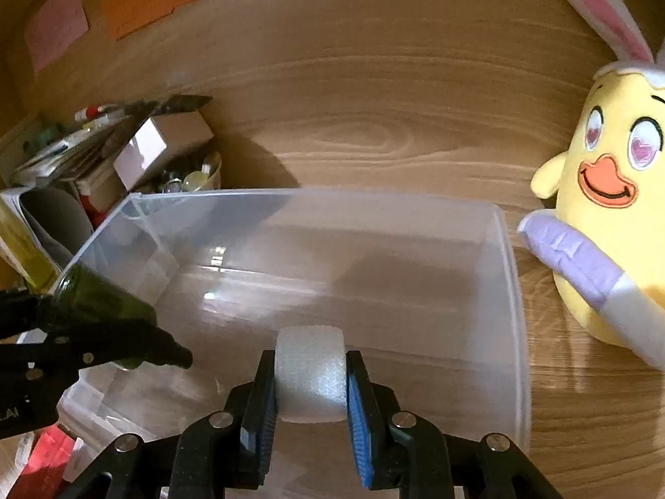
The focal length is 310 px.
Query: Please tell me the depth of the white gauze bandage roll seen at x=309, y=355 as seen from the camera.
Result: It's roughly 10.7 centimeters from the lens.
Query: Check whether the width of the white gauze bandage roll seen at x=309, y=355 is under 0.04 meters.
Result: Yes
